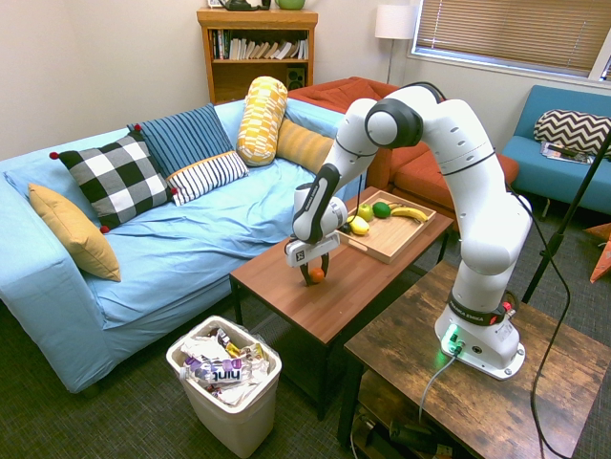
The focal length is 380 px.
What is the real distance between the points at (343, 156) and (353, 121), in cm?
8.7
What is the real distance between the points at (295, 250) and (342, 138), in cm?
40.6
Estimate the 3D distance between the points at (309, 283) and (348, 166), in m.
0.490
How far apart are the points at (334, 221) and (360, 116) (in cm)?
31.6
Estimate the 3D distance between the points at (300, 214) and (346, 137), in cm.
25.2
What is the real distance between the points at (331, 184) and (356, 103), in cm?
20.0
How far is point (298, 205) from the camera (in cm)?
115.0
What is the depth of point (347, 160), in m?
0.936
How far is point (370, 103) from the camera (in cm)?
87.4
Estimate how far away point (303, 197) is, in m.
1.132
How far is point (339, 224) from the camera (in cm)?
110.6
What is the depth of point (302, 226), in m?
1.048
